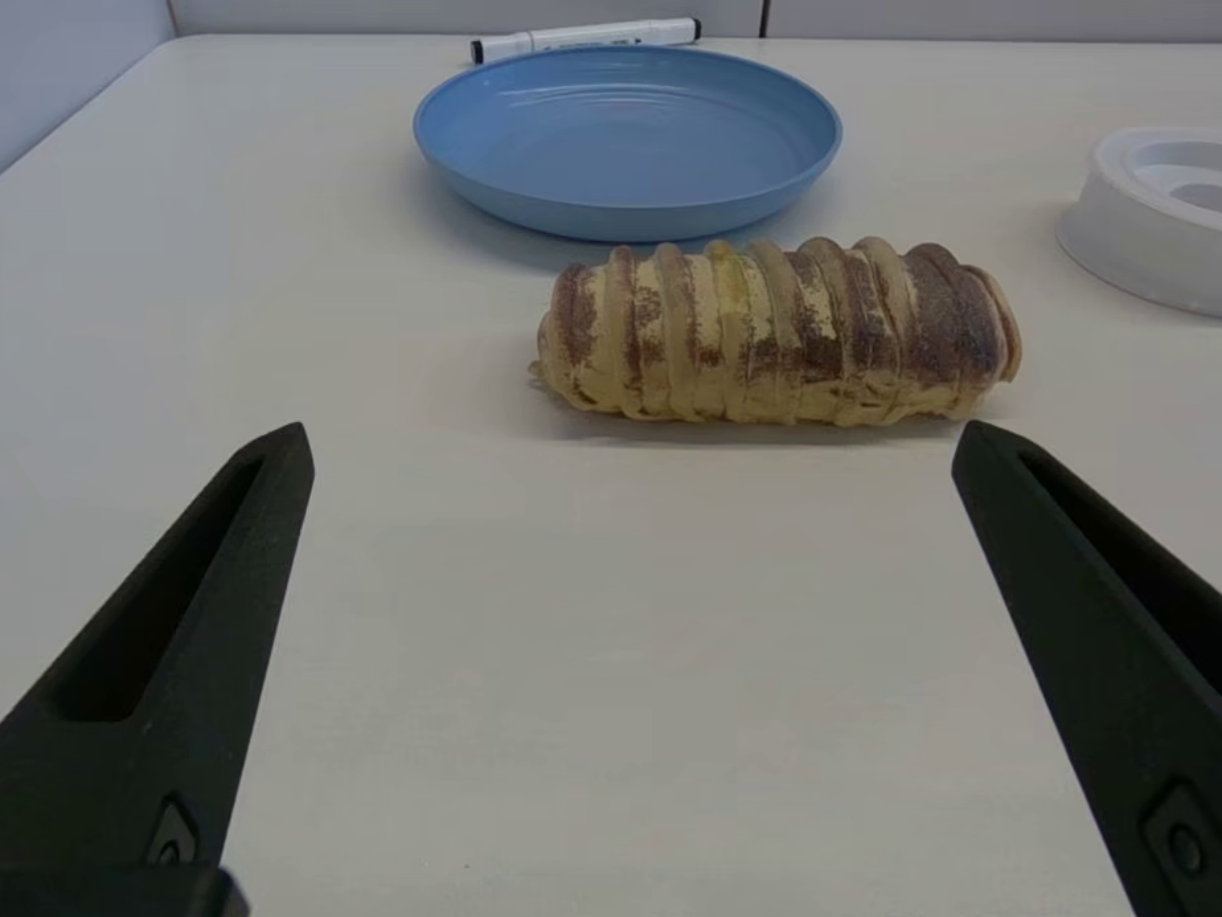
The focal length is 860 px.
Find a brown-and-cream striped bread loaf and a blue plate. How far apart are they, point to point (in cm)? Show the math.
Brown-and-cream striped bread loaf: at (823, 332), depth ≈ 25.3 cm
Blue plate: at (611, 143), depth ≈ 43.7 cm
Difference in the image plane ≈ 14.2 cm
Depth difference = 43.7 − 25.3 = 18.4 cm
Distance = √(difference in the image plane² + depth difference²) = √(14.2² + 18.4²) = 23.2 cm
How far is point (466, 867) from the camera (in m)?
0.170
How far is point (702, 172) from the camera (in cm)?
41.2
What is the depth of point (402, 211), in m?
0.389
